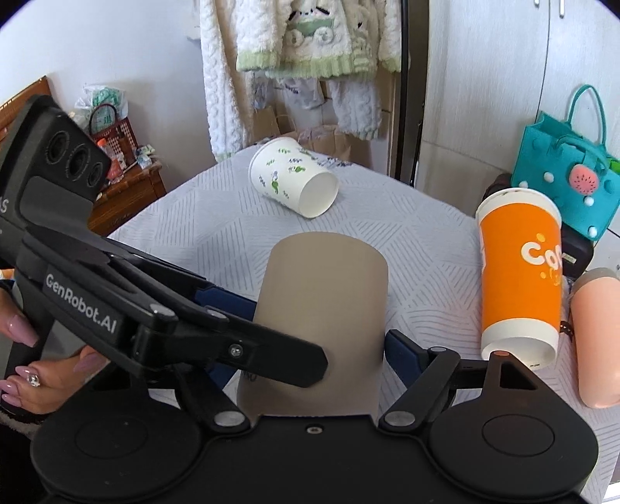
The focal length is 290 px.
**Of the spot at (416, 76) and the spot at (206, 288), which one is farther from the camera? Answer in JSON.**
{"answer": "spot at (416, 76)"}

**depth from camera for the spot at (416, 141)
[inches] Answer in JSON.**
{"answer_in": 44.0}

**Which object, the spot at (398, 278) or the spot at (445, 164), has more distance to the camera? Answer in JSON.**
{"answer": "spot at (445, 164)"}

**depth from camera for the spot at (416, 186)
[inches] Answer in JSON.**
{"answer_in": 38.9}

